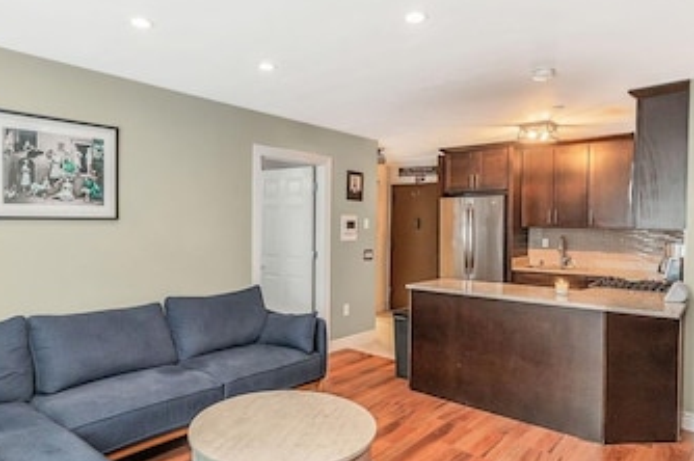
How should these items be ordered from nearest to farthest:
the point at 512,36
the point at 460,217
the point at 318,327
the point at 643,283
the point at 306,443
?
the point at 306,443, the point at 512,36, the point at 318,327, the point at 643,283, the point at 460,217

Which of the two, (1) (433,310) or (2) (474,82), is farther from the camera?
(1) (433,310)

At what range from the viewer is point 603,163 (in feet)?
16.4

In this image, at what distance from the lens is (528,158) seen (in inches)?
212

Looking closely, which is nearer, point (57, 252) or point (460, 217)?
point (57, 252)

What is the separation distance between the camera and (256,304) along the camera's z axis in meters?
3.83

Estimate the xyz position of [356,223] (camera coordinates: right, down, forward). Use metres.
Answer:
(0.09, -0.09, 5.28)

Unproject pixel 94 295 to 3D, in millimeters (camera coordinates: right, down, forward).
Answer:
(-1671, 426, 3202)

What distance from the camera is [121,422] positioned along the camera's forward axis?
2.46 metres

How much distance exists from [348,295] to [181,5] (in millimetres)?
3534

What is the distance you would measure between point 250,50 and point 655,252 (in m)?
4.57

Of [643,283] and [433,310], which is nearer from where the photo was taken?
[433,310]

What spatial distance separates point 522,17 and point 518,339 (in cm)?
214

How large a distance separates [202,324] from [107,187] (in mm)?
1127

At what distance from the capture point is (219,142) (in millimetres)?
3930

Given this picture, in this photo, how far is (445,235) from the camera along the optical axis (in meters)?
6.32

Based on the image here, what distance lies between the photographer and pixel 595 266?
540 cm

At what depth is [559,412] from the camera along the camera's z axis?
10.7ft

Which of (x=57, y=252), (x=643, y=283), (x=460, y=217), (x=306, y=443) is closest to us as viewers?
(x=306, y=443)

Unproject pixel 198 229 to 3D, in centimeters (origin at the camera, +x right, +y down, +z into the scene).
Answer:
(-117, -2, 381)

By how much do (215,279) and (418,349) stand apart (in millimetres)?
1740

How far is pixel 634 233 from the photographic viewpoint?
5230mm

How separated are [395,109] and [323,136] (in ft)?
3.40
